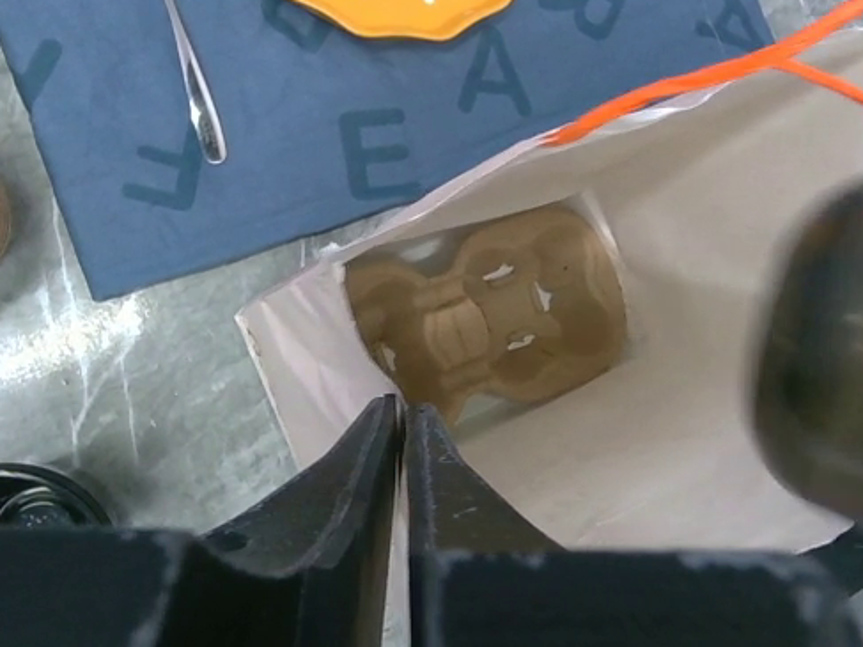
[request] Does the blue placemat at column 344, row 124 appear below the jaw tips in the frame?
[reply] No.
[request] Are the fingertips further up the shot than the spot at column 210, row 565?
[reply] Yes.
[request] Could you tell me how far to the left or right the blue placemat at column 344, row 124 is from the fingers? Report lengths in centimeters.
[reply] Probably 5 cm left.
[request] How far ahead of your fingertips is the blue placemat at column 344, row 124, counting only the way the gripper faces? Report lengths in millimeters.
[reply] Around 280 mm forward.
